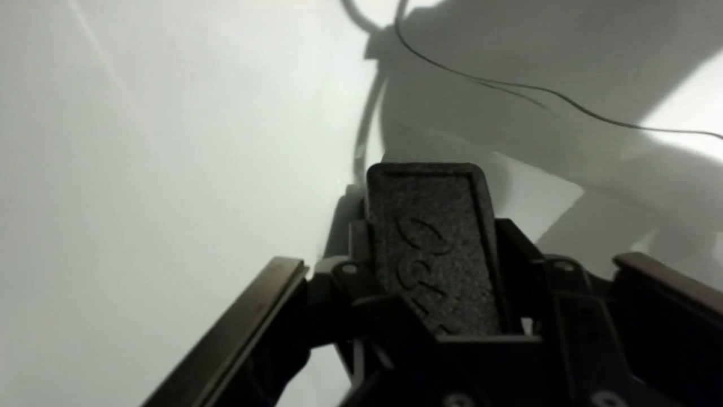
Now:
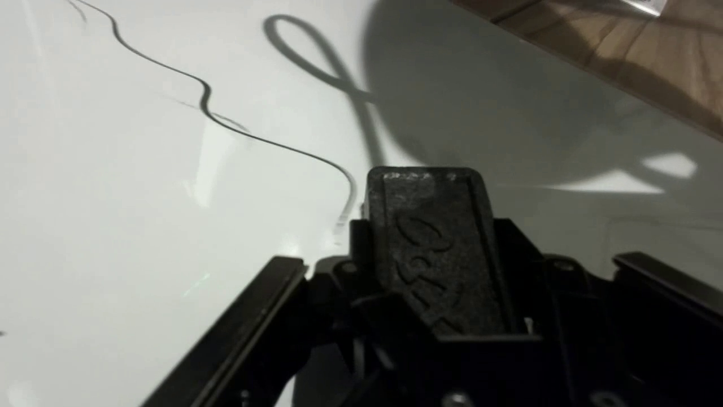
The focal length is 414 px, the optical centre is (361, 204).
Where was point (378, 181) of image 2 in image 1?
moved
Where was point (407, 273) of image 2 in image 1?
moved
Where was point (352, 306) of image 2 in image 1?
on the gripper
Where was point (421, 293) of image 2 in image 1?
moved
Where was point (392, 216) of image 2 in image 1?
moved
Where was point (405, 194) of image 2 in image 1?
moved
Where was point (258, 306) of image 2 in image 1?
on the gripper
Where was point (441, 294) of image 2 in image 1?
moved
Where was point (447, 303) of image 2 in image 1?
moved
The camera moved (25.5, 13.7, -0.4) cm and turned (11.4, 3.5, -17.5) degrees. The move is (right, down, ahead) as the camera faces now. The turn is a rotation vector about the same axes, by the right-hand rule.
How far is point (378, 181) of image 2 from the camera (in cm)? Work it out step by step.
In image 1: it moved, so can't triangulate
Estimated depth ≈ 16.6 cm
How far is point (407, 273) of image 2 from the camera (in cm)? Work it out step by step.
In image 1: it moved, so can't triangulate
Estimated depth ≈ 14.1 cm
